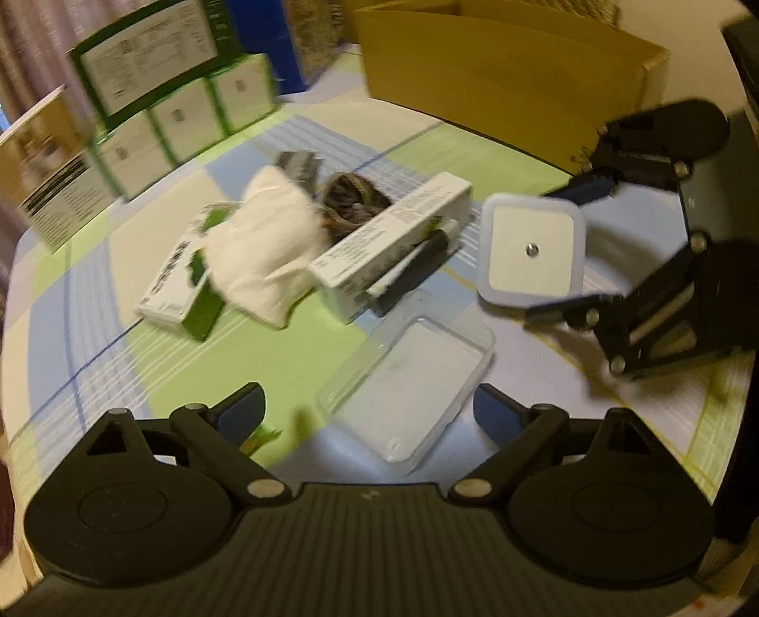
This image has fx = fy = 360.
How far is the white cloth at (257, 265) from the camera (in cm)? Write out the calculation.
Physical size ≈ 8.4 cm
Edge pixels: (227, 301), (312, 201)
Apparent size = √((312 - 227)² + (301 - 201)²) = 131 px
Depth = focal length · physical size / apparent size = 360 · 8.4 / 131 = 23.1 cm
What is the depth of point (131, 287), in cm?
27.6
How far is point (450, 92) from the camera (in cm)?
32.3
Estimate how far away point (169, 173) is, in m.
0.389
